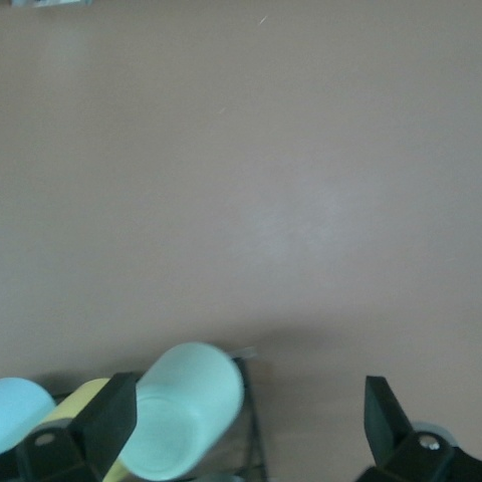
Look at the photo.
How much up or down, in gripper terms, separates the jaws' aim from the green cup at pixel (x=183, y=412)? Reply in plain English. Looks like 4.9cm down.
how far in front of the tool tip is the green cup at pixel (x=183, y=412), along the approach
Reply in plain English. Around 6.2cm to go.
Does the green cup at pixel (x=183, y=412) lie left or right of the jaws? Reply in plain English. Left, no doubt.
